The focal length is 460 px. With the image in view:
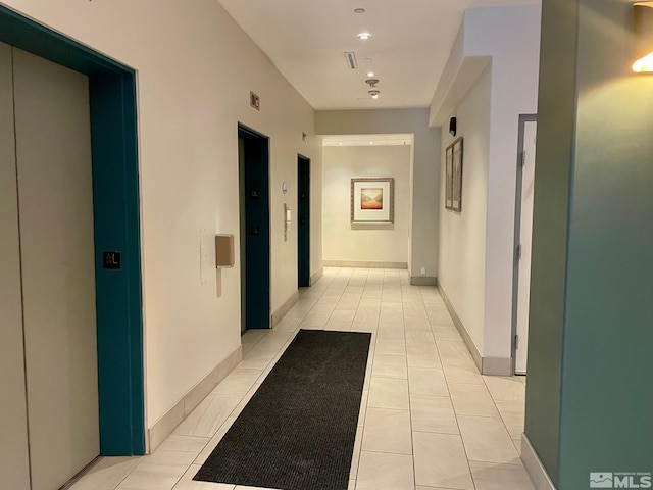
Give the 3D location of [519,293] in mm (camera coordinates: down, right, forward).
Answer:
(399, 1592, 3766)

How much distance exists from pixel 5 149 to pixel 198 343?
177cm

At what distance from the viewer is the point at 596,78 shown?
1.87 m

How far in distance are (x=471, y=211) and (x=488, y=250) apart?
0.75 metres

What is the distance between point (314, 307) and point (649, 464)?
179 inches

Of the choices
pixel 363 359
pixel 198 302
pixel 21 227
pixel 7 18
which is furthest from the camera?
pixel 363 359

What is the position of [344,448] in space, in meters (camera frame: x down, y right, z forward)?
(1.18, 0.10, 2.66)

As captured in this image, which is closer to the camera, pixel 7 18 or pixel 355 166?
pixel 7 18

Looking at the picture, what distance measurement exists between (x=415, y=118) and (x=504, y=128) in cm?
416

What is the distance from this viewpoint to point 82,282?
239cm

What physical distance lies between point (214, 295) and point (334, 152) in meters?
6.89

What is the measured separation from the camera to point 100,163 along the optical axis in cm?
242

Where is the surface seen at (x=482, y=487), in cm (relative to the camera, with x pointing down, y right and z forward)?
(122, 79, 231)

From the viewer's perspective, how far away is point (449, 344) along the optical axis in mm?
4652

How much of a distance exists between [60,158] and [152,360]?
3.90ft

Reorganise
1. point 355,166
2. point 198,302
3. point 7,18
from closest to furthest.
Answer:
point 7,18, point 198,302, point 355,166

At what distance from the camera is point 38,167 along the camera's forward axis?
2.11m

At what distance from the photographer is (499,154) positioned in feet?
12.1

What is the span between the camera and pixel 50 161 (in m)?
2.17

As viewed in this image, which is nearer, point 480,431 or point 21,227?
point 21,227

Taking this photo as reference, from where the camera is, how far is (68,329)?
2301 millimetres

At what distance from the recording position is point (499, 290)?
3785 mm

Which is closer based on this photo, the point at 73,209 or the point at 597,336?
the point at 597,336
